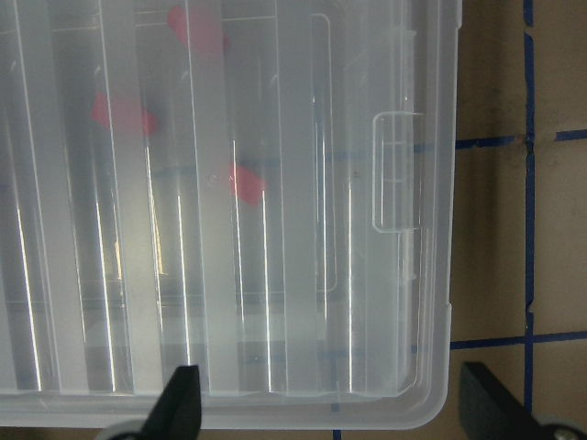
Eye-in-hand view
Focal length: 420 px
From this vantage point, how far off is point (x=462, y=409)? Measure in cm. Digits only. 14.4
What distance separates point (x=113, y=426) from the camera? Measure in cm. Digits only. 32.3
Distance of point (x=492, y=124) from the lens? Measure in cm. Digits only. 46.9
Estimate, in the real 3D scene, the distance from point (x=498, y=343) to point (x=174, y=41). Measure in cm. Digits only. 47.8
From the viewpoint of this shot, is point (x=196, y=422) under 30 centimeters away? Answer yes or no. yes
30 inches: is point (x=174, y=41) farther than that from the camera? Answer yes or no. no
